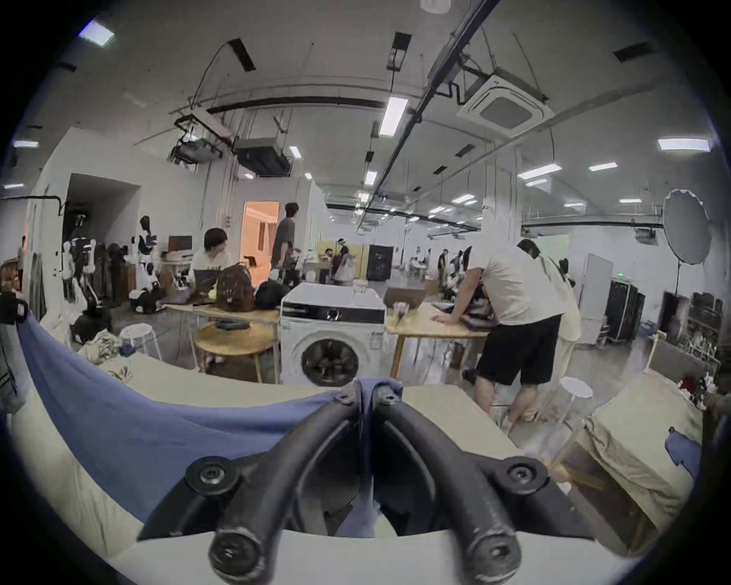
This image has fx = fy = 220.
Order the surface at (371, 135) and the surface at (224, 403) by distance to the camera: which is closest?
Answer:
The surface at (224, 403)
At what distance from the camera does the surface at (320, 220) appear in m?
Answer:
Roughly 7.15 meters
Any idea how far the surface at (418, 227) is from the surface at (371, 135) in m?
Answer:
Roughly 3.78 meters
